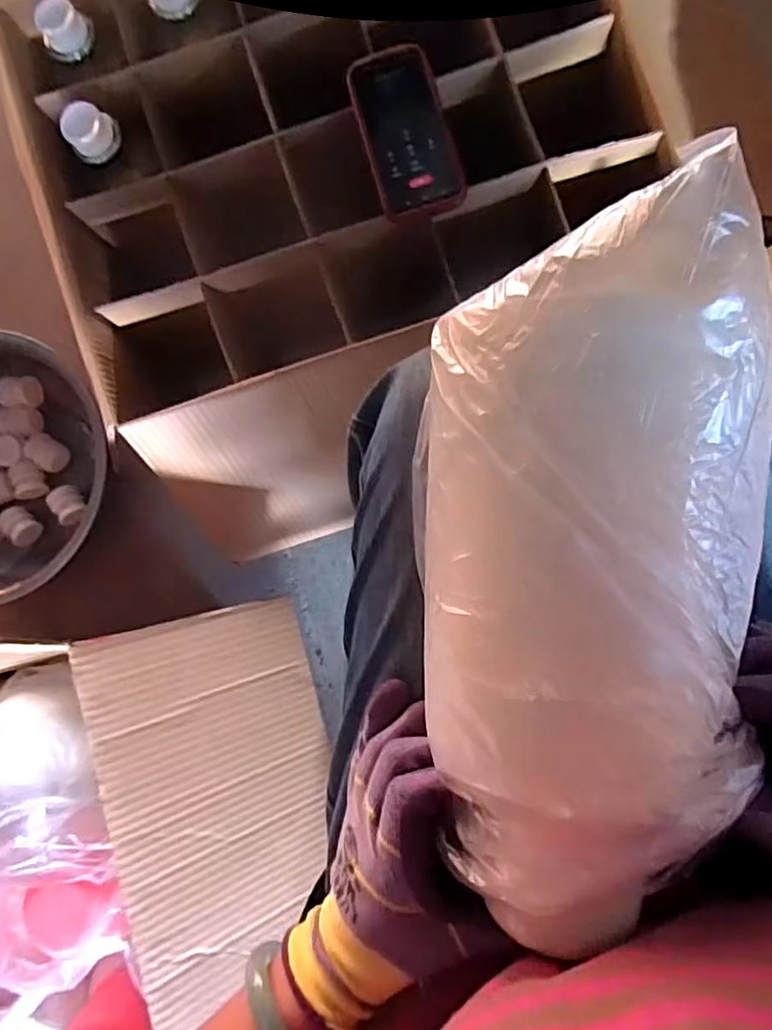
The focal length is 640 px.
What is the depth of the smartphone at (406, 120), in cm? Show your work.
Opposite edges: (380, 51), (430, 214)
Real size across the view ≈ 16.4 cm
Size in pixels = √((430 − 380)² + (214 − 51)²) = 170 px
Distance = focal length × real size ÷ size in pixels = 640 × 16.4 ÷ 170 = 61.7 cm
